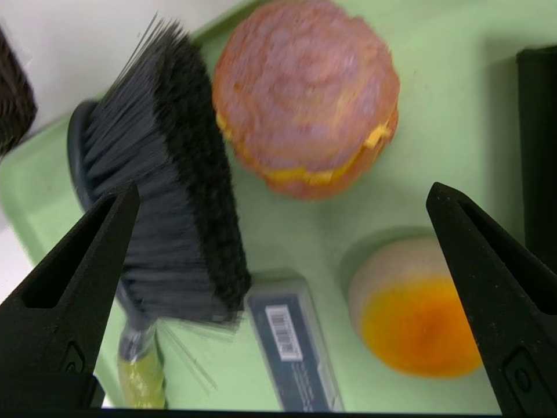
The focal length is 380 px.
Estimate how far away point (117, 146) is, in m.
0.166
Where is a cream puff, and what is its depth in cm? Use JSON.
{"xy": [307, 96], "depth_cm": 12.4}
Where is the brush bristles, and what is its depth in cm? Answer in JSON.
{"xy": [165, 191], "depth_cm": 16.6}
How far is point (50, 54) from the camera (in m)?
0.228
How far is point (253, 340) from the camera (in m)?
0.237
